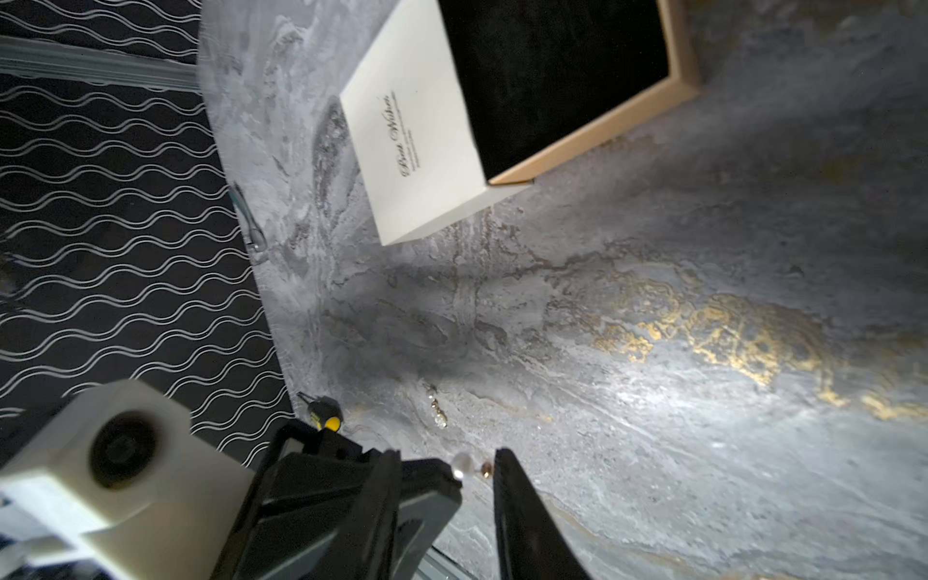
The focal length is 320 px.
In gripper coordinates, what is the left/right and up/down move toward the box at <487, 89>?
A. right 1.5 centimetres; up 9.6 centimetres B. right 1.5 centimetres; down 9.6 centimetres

A.

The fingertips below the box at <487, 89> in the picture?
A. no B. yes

B.

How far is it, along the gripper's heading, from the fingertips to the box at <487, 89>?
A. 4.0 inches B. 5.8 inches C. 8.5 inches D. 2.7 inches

A.

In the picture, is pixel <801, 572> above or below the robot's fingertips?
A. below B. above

A.

